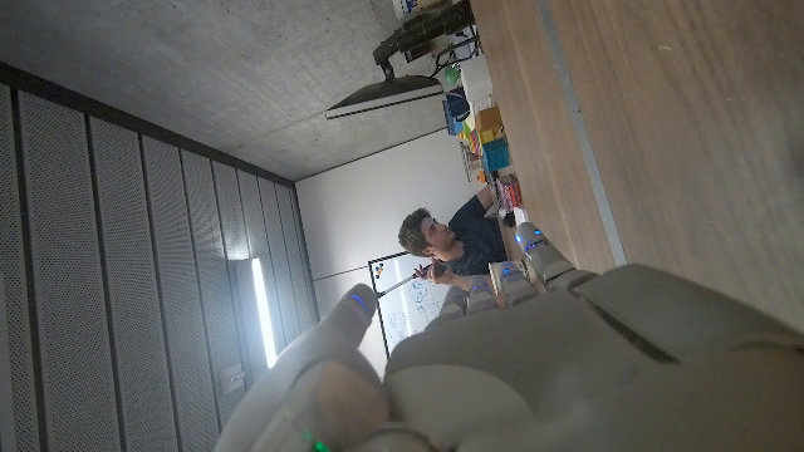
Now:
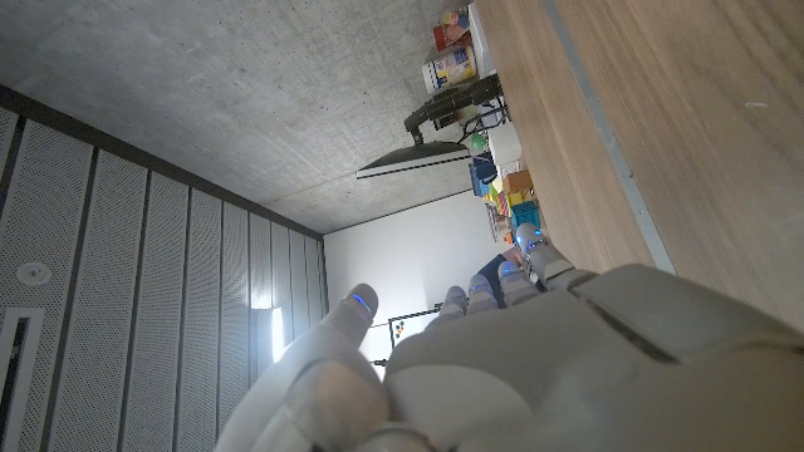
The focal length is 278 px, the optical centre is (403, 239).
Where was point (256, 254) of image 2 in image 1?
[226, 205]
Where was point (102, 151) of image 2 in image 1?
[22, 92]
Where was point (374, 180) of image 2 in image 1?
[345, 120]
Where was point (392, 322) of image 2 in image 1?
[372, 264]
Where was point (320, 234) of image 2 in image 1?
[292, 181]
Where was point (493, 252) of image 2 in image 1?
[468, 194]
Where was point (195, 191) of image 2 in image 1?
[146, 138]
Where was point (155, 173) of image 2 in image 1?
[94, 119]
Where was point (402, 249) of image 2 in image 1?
[378, 193]
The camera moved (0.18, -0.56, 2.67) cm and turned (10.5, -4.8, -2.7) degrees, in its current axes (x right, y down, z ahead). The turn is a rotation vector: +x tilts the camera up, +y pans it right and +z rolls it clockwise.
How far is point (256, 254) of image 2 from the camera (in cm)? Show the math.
In image 1: (226, 205)
Lens distortion: small
Corrected for the turn = (226, 205) rotated by (-10.5, 4.8, 2.7) degrees = (259, 249)
Shift in y = 249 - 254 = -5 px, too small to triangulate
Depth by eye ≈ 191.1 cm
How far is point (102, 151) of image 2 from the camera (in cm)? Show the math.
In image 1: (22, 92)
Lens distortion: small, but non-square pixels can throw off triangulation
Depth by eye ≈ 122.6 cm
